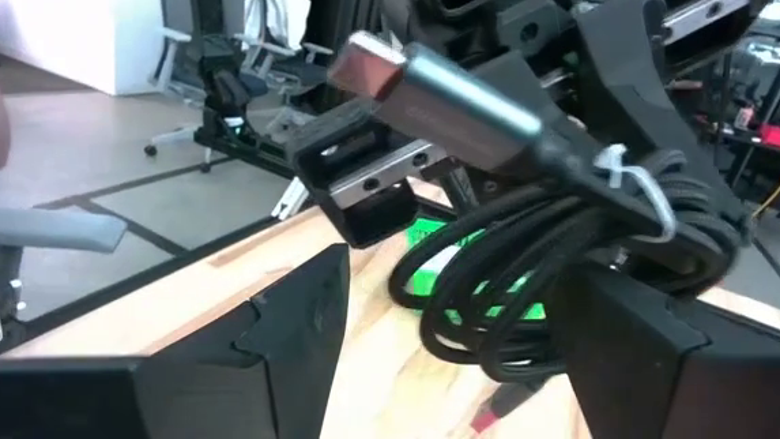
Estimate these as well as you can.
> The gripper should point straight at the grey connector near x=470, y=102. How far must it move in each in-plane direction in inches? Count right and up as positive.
0.0, 1.7
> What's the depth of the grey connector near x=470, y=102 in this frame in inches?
3.1
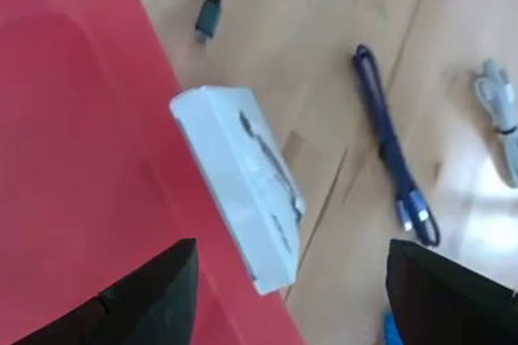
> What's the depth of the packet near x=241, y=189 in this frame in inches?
6.8
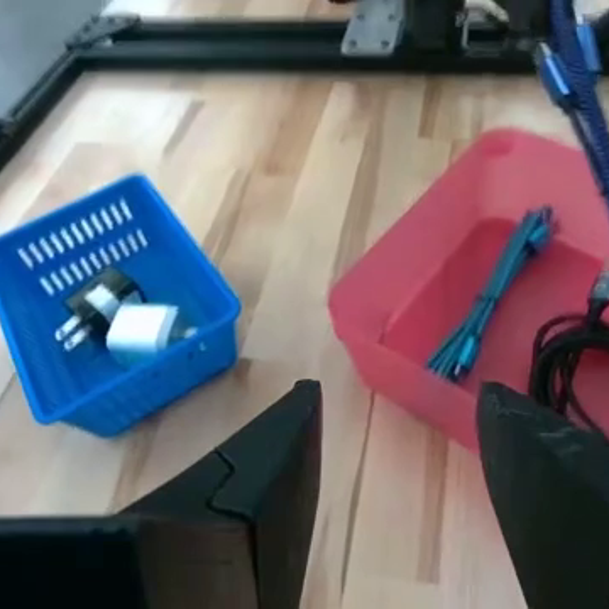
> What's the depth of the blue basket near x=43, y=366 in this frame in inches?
11.9
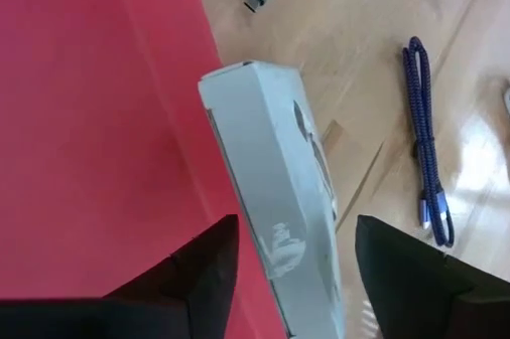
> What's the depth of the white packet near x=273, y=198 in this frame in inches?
3.3
